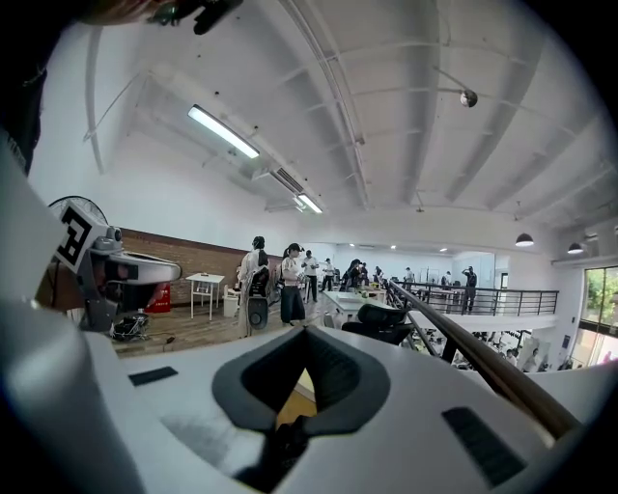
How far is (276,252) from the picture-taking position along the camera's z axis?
4494mm

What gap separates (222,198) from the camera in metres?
2.756

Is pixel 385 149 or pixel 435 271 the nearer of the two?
pixel 385 149

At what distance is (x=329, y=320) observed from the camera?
1.374 metres

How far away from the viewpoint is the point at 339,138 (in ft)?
6.594

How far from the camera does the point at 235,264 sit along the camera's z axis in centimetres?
325.0

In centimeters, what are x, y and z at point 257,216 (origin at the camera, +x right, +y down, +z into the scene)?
(-138.1, -87.6, 366.9)

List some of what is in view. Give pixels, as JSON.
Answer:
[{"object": "umbrella", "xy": [280, 447]}]

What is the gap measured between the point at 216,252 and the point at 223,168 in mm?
1761

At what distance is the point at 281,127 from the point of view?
1854 millimetres

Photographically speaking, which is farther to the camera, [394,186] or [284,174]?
[394,186]

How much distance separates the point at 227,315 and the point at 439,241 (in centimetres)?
525.7

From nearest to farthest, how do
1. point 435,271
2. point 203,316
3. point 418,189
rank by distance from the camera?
1. point 203,316
2. point 418,189
3. point 435,271

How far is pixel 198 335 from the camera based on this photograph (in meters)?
1.530

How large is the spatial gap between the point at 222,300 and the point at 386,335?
3.341 metres

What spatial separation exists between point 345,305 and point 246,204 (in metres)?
3.110

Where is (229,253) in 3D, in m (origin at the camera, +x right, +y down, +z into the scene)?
(-1.835, 0.078, 3.085)

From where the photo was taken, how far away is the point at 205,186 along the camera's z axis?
2384mm
